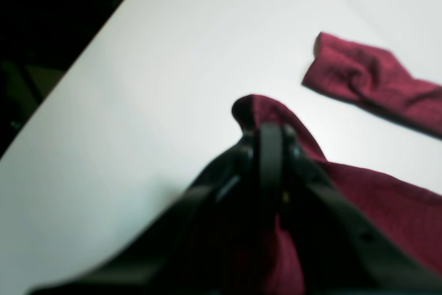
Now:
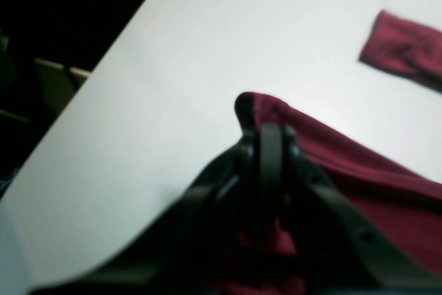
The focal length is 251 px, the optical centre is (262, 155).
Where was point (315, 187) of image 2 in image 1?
on the gripper
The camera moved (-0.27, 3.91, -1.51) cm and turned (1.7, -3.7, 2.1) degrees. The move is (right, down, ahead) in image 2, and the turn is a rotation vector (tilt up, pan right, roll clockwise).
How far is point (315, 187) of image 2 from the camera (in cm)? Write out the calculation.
Same point in image 1: it moves with the camera, so can't triangulate
Depth ≈ 8.4 cm
